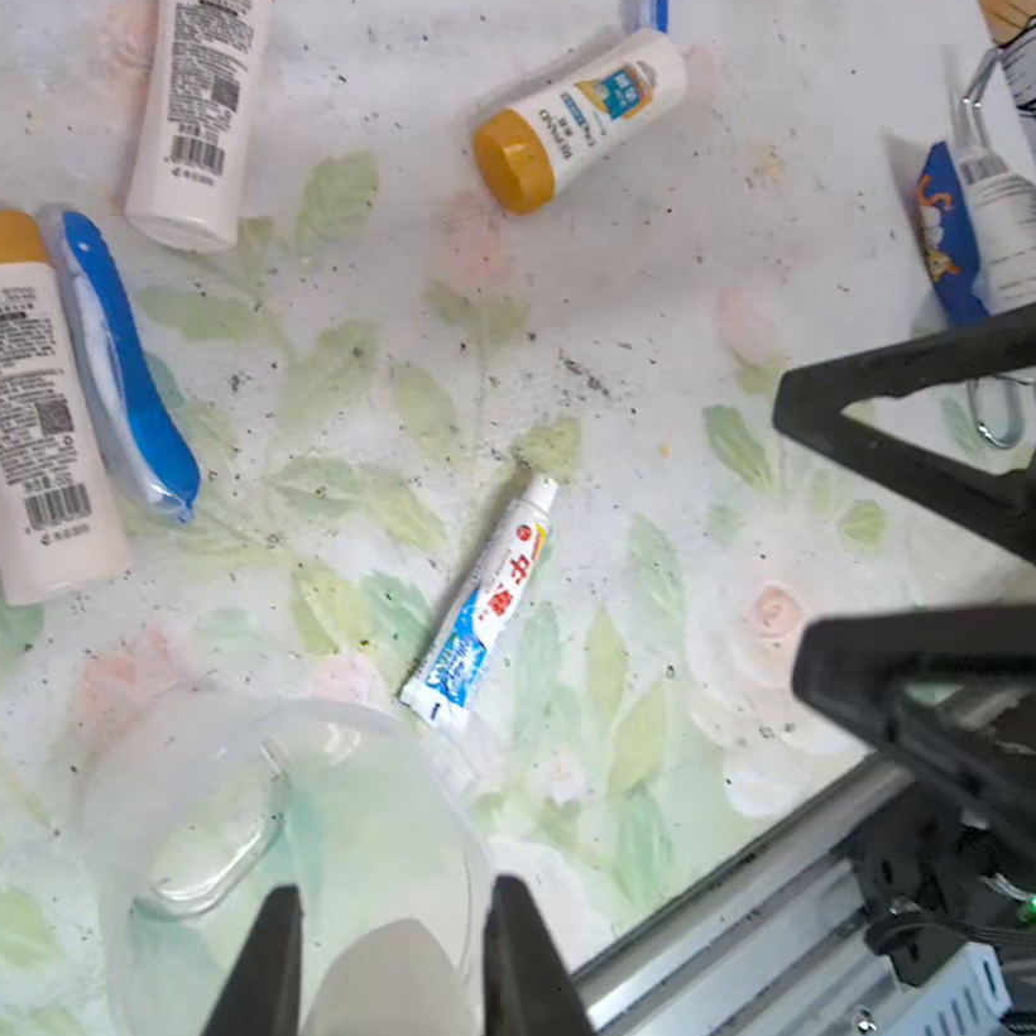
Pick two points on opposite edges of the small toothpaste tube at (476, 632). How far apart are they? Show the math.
Actual size ≈ 10.1 cm
Endpoints: (426, 719), (558, 492)
Size in pixels = √((558 − 426)² + (719 − 492)²) = 263 px
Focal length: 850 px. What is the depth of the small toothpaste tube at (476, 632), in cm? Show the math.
Depth = focal length × actual size ÷ size in pixels = 850 × 10.1 ÷ 263 = 32.6 cm
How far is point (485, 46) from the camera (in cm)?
40.0
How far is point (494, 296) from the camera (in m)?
0.38
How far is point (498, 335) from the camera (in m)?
0.38
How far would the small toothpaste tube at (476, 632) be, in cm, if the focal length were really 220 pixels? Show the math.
Depth = focal length × actual size ÷ size in pixels = 220 × 10.1 ÷ 263 = 8.4 cm
